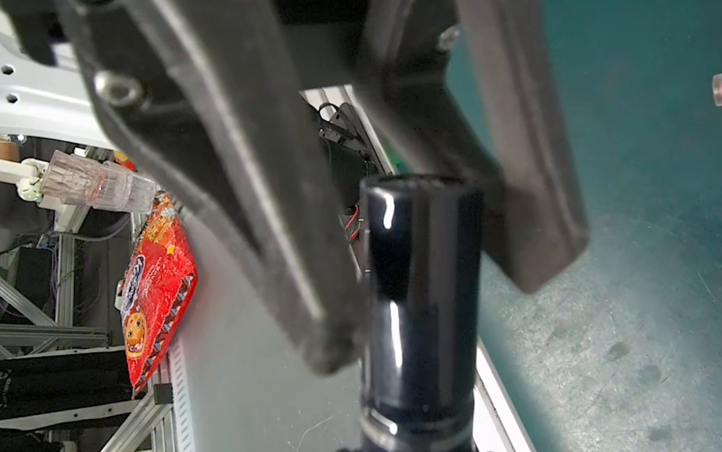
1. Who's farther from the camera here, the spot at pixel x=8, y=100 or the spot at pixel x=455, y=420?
spot at pixel x=8, y=100
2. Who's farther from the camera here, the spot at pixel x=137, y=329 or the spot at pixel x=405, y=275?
spot at pixel x=137, y=329
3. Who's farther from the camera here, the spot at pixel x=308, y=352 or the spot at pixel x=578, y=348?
spot at pixel x=578, y=348
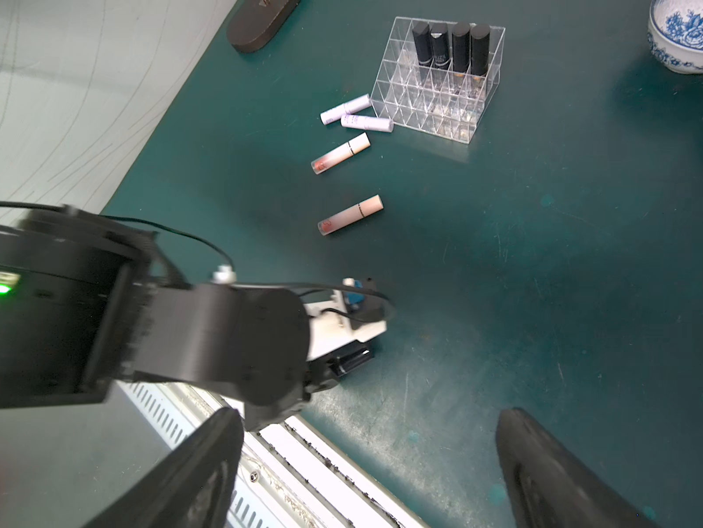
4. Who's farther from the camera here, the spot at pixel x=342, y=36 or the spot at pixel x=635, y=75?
spot at pixel x=342, y=36
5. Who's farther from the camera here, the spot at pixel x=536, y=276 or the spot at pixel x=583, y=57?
spot at pixel x=583, y=57
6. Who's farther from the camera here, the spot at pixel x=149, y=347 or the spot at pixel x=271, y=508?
spot at pixel x=271, y=508
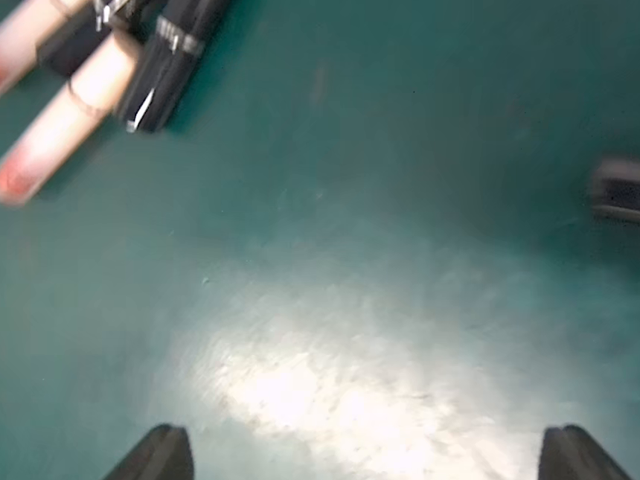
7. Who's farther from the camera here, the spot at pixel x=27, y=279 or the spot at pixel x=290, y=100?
spot at pixel x=27, y=279
